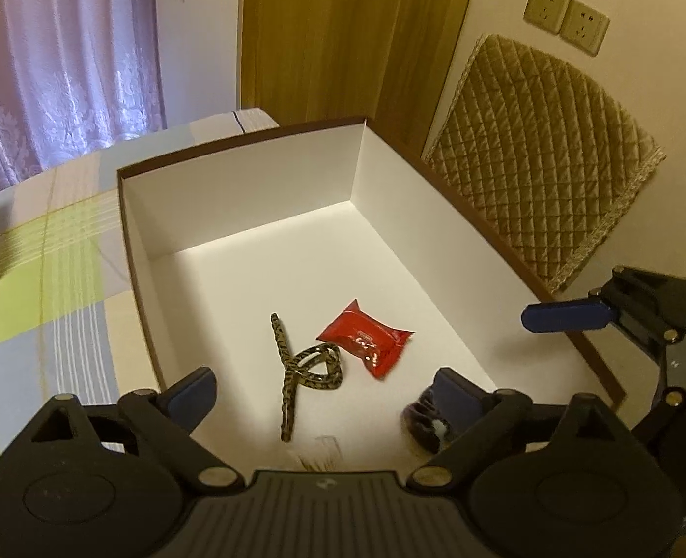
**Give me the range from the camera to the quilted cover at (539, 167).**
59.5 centimeters

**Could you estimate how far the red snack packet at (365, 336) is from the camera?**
29.7 centimeters

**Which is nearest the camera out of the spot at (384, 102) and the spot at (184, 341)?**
the spot at (184, 341)

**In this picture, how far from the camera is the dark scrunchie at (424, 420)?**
24.9 centimeters

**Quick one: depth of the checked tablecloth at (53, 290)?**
29.5 centimeters

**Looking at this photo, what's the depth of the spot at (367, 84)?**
65.7 centimeters

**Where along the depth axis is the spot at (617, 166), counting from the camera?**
46.0 centimeters

